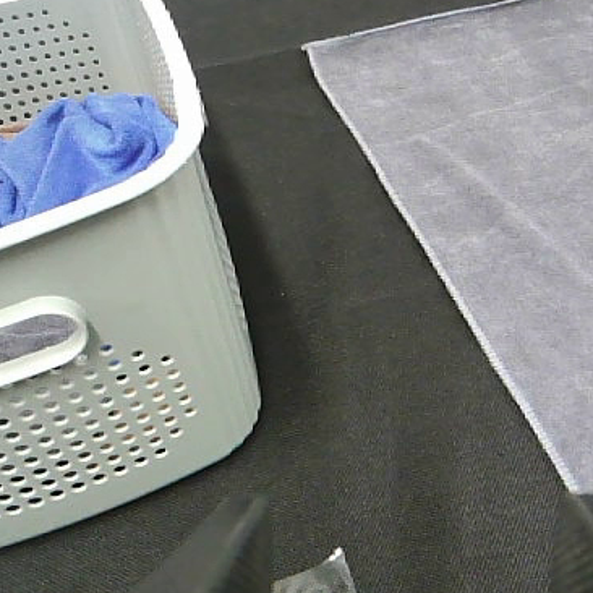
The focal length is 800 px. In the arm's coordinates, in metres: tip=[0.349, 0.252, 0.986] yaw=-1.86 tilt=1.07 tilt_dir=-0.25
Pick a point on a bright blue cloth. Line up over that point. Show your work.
Bright blue cloth: at (25, 159)
Going straight down, the gripper lands: below the picture
Offset right in the picture ≈ -0.235 m
Offset up in the picture ≈ 0.336 m
Picture right, in the arm's axes = (cos(yaw), sin(yaw)) = (cos(-1.86), sin(-1.86)) = (-0.285, -0.958)
Picture up, in the arm's axes = (-sin(yaw), cos(yaw)) = (0.958, -0.285)
Move = offset right × picture right + offset up × picture up = -0.235 × (-0.285, -0.958) + 0.336 × (0.958, -0.285) = (0.389, 0.129) m
New position = tip + move = (0.349, 0.252) + (0.389, 0.129) = (0.738, 0.381) m
Length of the move = √(0.389² + 0.129²) = 0.410 m
Lined up before the move (within 0.02 m)? 0.410 ≥ 0.02, so no
